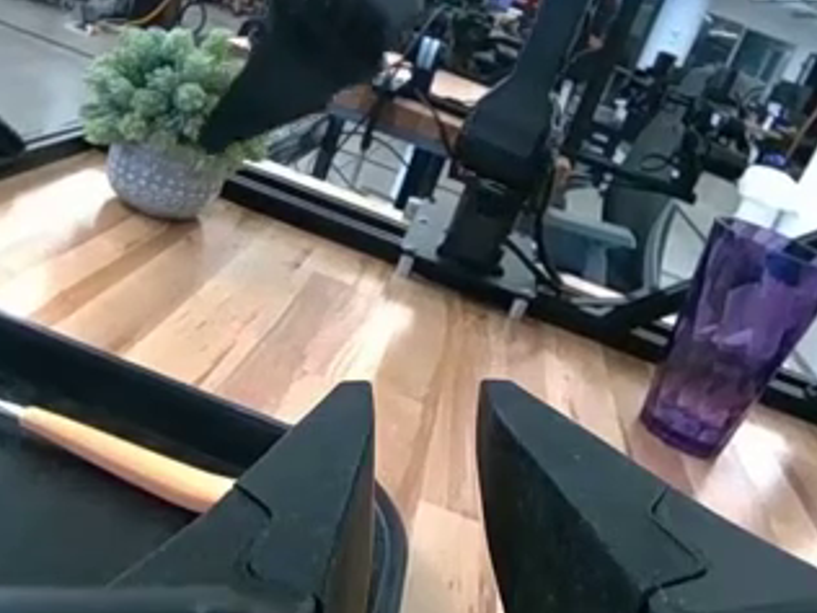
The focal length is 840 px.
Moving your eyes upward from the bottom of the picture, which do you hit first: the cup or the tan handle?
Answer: the tan handle
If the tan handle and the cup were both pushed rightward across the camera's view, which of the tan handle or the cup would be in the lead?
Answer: the cup
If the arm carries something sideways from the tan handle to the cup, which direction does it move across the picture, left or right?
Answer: right
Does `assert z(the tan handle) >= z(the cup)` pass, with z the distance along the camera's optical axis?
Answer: no
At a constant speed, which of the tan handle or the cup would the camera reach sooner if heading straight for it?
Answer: the tan handle
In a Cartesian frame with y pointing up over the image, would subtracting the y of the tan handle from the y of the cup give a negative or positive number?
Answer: positive
